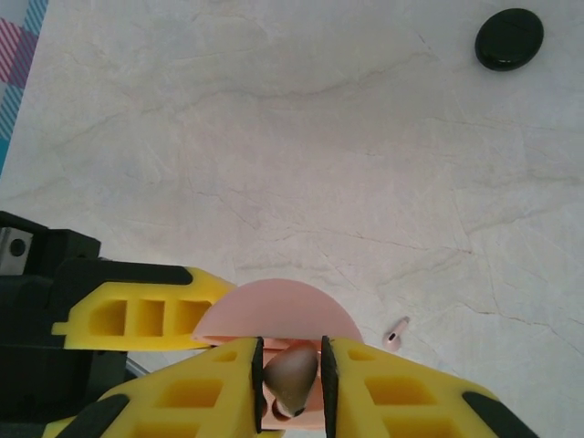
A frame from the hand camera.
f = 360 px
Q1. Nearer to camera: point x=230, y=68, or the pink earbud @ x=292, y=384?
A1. The pink earbud @ x=292, y=384.

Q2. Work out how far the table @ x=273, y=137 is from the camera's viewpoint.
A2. 38cm.

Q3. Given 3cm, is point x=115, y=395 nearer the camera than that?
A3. No.

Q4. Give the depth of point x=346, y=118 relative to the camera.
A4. 36cm.

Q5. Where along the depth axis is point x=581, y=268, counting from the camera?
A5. 29cm.

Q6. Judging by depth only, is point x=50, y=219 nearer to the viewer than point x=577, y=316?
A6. No.

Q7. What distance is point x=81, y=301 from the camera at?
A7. 10cm.

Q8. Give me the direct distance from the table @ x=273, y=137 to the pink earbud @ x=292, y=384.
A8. 32cm.

